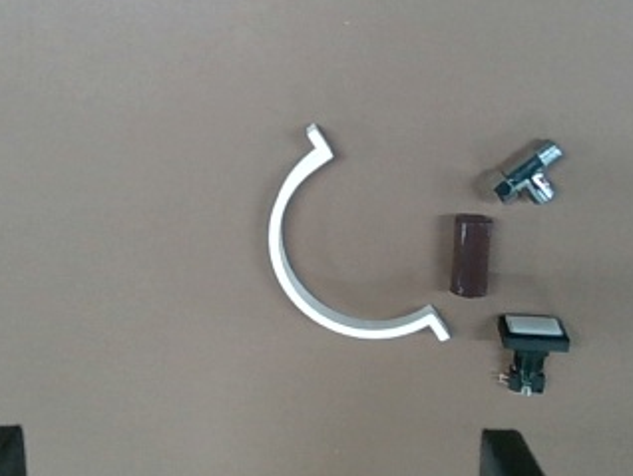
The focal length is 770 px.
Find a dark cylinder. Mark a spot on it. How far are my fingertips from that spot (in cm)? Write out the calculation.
Where the fingertips would meet: at (252, 473), depth ≈ 16.4 cm
Dark cylinder: at (468, 277), depth ≈ 59.9 cm
Forward = object depth - fingertip depth = 59.9 - 16.4 = 43.5 cm
Right of the fingertips ≈ 14.1 cm
Down from the fingertips ≈ 1.2 cm
Distance = √(forward² + right² + down²) = √(43.5² + 14.1² + 1.2²) = 45.7 cm
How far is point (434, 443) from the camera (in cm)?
65.6
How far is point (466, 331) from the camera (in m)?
0.635
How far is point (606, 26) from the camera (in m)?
0.580
